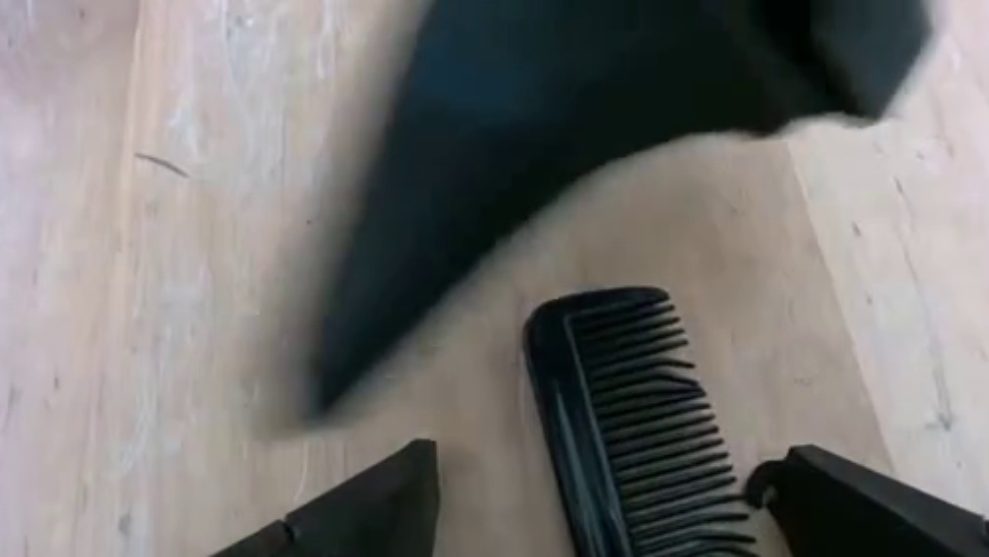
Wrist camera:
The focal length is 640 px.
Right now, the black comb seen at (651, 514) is 1.1 centimetres from the gripper tips.
